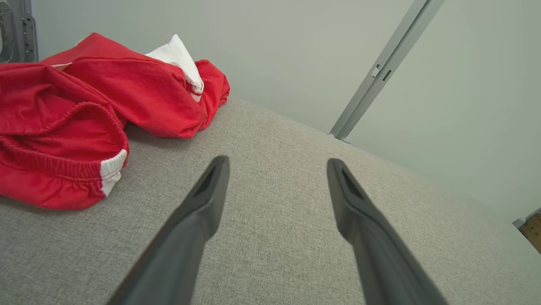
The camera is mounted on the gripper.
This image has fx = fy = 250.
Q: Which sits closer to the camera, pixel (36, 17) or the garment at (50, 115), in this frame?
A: garment at (50, 115)
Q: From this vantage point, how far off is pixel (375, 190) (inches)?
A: 14.7
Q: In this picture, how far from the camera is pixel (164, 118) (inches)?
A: 9.8
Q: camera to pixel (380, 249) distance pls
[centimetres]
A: 7.1
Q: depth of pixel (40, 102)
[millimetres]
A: 191
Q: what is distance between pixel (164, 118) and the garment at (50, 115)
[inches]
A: 3.6
